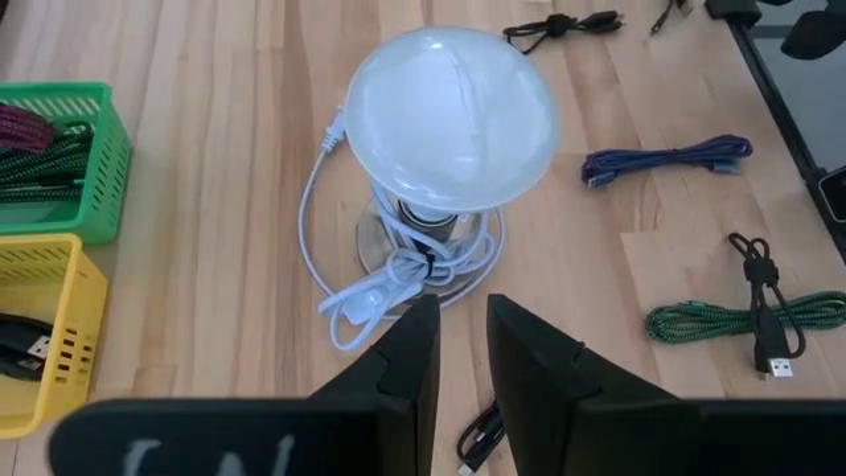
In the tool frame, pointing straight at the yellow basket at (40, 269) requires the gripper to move down.
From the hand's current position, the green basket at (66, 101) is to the left.
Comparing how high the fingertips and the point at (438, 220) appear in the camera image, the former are lower.
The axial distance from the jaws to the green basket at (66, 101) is 223 mm.
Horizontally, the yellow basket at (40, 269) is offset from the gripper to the left.
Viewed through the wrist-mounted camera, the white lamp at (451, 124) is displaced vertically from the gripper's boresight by 41 mm up.
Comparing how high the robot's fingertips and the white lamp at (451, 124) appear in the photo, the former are lower.
